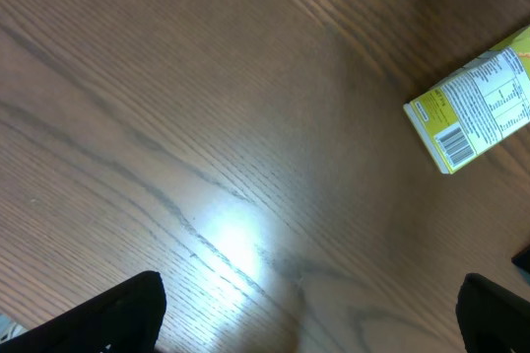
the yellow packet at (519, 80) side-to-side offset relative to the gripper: 19.1 cm right
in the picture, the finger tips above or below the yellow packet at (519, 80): below
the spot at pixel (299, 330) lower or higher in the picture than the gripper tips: lower
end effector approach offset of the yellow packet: 22.6 cm
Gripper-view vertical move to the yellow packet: up
